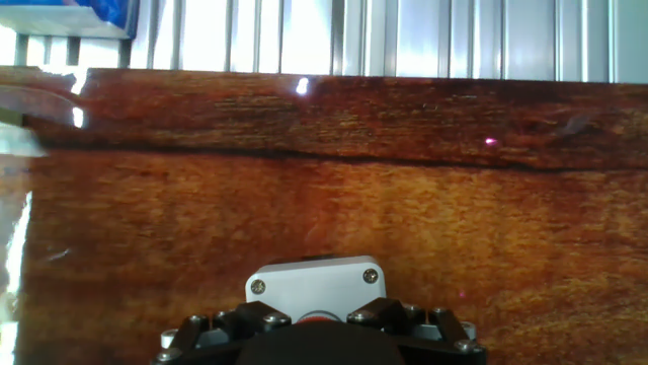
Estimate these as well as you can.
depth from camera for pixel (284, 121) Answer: around 33.7 cm
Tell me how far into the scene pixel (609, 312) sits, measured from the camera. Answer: around 32.2 cm
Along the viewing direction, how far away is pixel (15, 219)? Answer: around 33.7 cm
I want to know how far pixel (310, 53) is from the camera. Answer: around 34.3 cm
